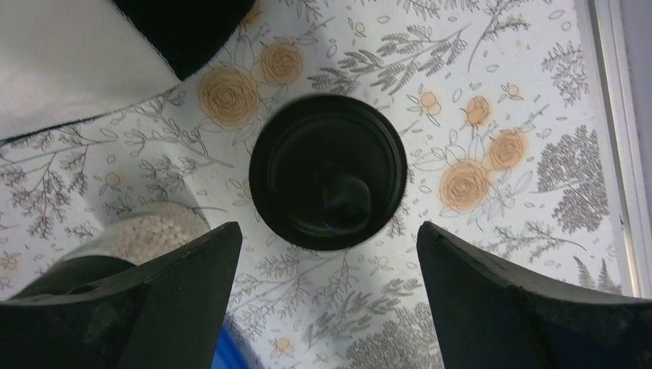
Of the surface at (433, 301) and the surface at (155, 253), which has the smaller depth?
The surface at (433, 301).
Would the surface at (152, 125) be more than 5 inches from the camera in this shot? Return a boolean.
True
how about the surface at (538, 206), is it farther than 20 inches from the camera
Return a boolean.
False
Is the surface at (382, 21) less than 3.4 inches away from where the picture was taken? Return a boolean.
False
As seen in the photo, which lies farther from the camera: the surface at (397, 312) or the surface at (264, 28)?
The surface at (397, 312).
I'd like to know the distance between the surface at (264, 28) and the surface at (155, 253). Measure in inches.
About 5.8 inches.
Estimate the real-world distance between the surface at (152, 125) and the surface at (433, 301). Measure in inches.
About 7.8 inches.
